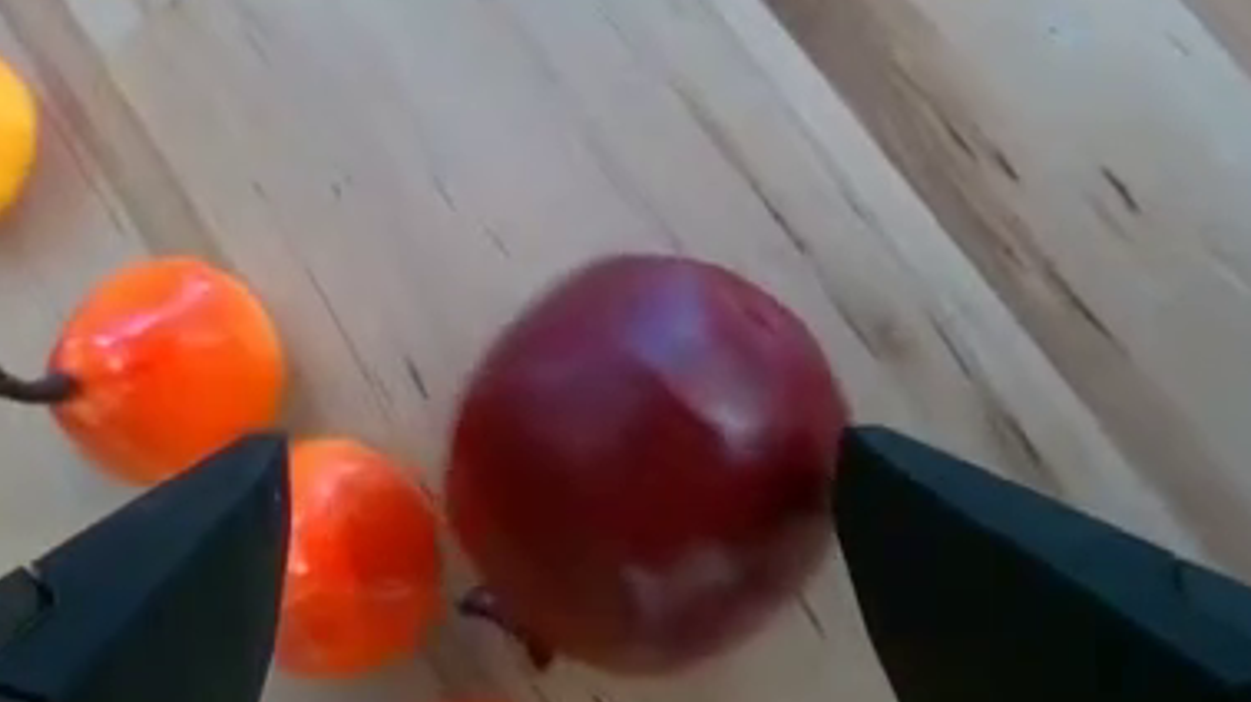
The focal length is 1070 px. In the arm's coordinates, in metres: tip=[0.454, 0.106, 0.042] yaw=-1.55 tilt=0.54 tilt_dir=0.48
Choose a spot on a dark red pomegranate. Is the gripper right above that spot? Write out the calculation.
Dark red pomegranate: pixel (647, 432)
Going straight down, the gripper lands at: (591, 463)
Offset right in the image ≈ 0.006 m
Offset up in the image ≈ 0.004 m
Image right, in the arm's axes = (cos(yaw), sin(yaw)) = (cos(-1.55), sin(-1.55)) = (0.021, -1.000)
Image up, in the arm's axes = (-sin(yaw), cos(yaw)) = (1.000, 0.021)
Move = offset right × image right + offset up × image up = 0.006 × (0.021, -1.000) + 0.004 × (1.000, 0.021) = (0.004, -0.006) m
Target = tip + move = (0.454, 0.106) + (0.004, -0.006) = (0.458, 0.100) m
Length of the move = √(0.004² + (-0.006)²) = 0.007 m
Lined up (within 0.02 m)? 0.007 < 0.02, so yes
